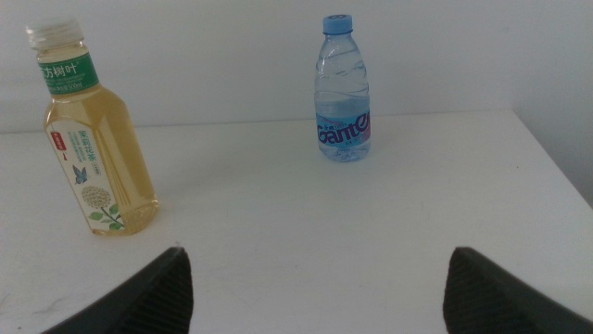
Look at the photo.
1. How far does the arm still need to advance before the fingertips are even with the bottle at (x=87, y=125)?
roughly 247 millimetres
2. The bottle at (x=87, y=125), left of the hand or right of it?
left
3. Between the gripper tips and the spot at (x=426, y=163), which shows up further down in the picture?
the gripper tips
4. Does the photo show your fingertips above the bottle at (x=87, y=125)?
no
